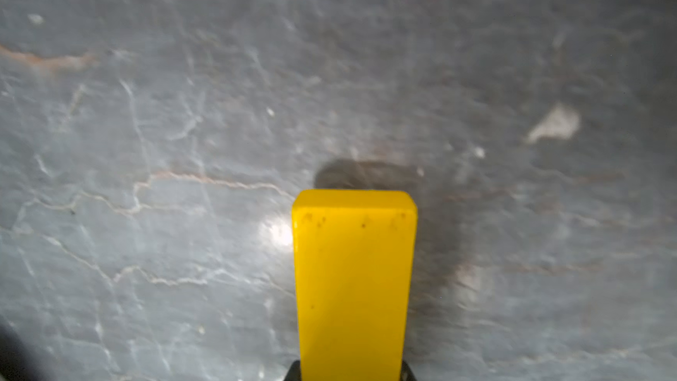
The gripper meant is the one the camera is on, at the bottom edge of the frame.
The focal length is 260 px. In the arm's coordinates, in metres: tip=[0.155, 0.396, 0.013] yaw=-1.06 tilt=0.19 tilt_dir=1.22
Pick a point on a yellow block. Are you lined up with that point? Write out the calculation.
Yellow block: pixel (353, 228)
Where the gripper would land: (358, 373)
Offset right in the picture ≈ 0.001 m
Offset up in the picture ≈ 0.058 m
Picture right, in the arm's axes = (cos(yaw), sin(yaw)) = (cos(-1.06), sin(-1.06)) = (0.489, -0.872)
Picture up, in the arm's axes = (-sin(yaw), cos(yaw)) = (0.872, 0.489)
Move = offset right × picture right + offset up × picture up = 0.001 × (0.489, -0.872) + 0.058 × (0.872, 0.489) = (0.051, 0.027) m
Goal = tip + move = (0.155, 0.396) + (0.051, 0.027) = (0.206, 0.423) m
Distance to move = √(0.051² + 0.027²) = 0.058 m
Lined up (within 0.02 m)? 0.058 ≥ 0.02, so no
